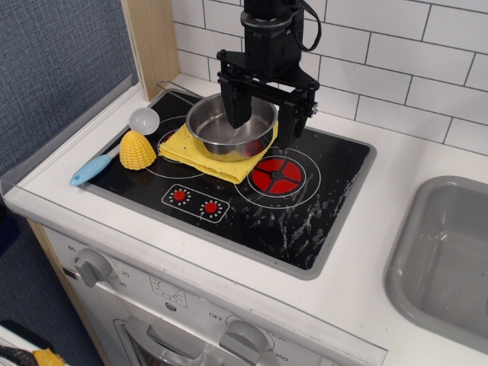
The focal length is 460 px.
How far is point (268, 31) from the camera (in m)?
0.35
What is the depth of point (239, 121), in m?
0.44
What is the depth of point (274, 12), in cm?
34.5
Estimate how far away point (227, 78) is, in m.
0.41
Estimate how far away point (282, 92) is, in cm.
39.5
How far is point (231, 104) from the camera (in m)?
0.42
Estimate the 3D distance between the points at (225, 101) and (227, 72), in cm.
2.5
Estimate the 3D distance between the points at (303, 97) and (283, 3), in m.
0.07
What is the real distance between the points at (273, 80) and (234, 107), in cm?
5.9
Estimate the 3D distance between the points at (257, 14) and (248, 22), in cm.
1.0
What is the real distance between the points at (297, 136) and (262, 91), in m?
0.05
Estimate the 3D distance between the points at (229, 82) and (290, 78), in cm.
6.0
